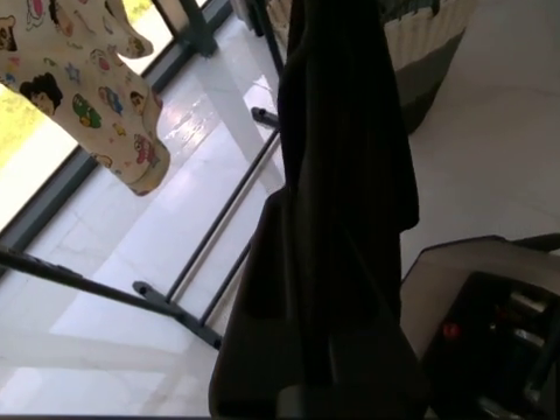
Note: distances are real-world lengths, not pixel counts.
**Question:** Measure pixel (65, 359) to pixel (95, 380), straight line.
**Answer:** About 0.14 m.

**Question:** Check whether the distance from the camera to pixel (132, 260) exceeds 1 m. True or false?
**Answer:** True.

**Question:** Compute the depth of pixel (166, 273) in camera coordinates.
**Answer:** About 1.26 m.

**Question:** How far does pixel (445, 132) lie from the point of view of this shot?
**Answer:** About 1.23 m.

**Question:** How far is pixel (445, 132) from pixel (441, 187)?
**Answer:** About 0.19 m.

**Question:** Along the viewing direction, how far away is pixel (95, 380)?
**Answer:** About 1.16 m.

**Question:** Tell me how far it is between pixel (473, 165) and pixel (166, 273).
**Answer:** About 1.03 m.

